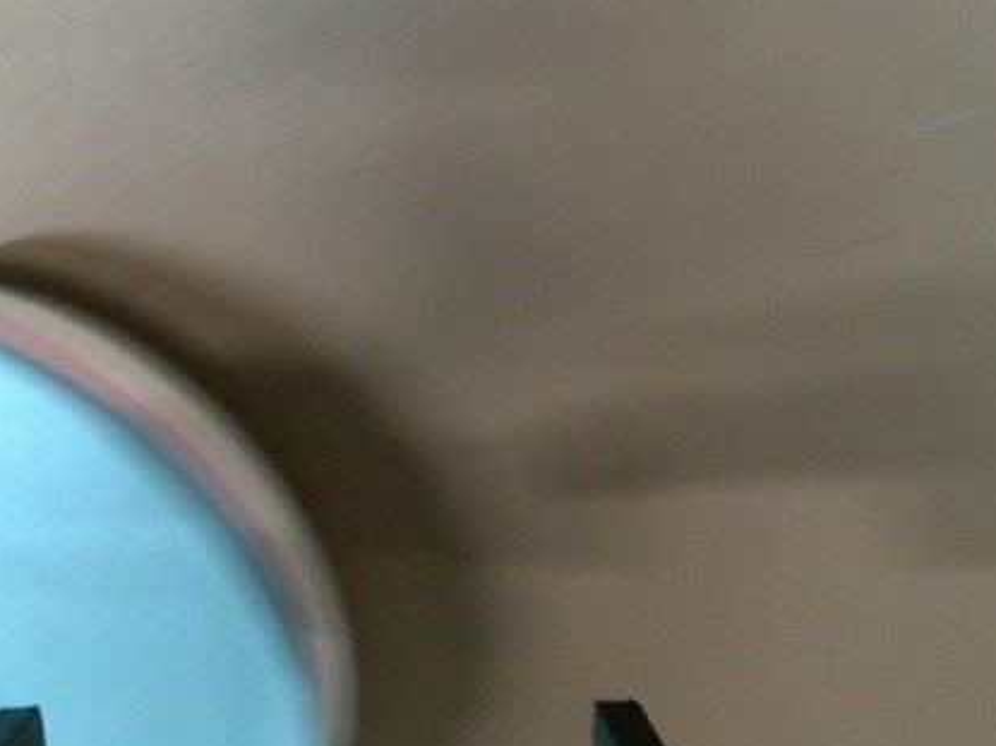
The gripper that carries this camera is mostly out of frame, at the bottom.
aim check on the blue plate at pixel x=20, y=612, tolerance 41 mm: No
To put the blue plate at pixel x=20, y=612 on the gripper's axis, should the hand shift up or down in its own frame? Down
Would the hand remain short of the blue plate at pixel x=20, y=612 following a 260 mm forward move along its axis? No
